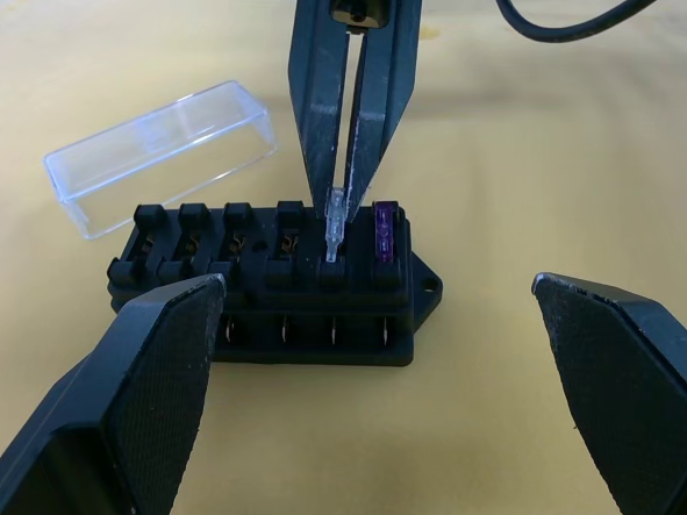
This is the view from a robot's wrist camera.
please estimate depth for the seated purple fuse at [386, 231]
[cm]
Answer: 13.7 centimeters
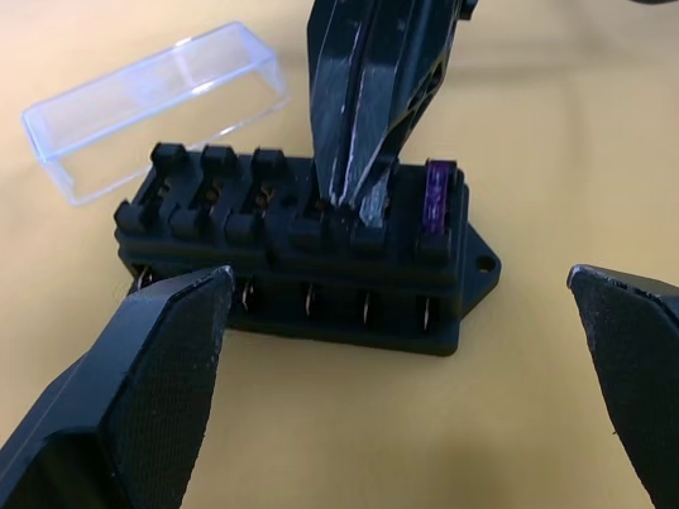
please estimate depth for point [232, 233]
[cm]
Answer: 13.3 centimeters
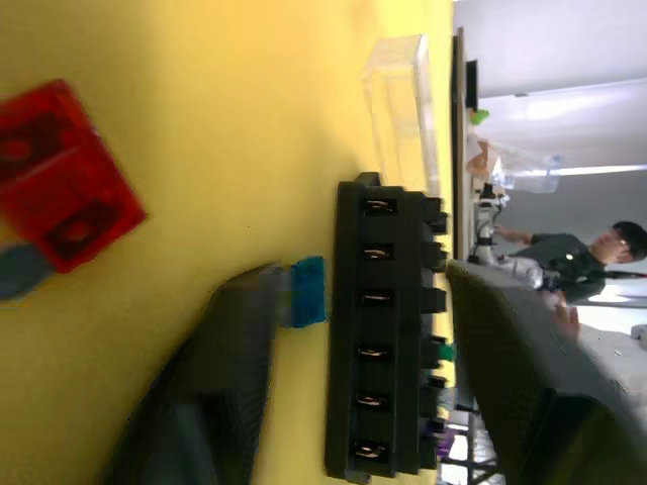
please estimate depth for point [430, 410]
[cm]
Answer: 12.7 centimeters
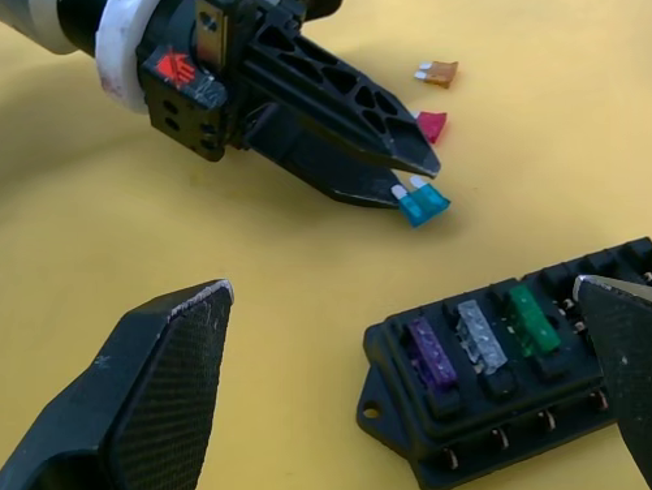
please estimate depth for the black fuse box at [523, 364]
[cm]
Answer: 14.4 centimeters
